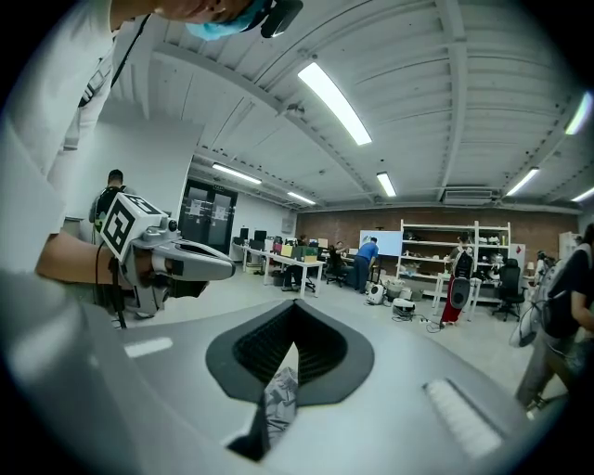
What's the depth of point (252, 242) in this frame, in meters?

3.75 m.

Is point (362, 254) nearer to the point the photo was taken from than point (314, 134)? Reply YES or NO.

NO.

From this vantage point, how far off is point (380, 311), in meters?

2.26 m.

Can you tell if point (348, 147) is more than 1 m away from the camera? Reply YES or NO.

YES.

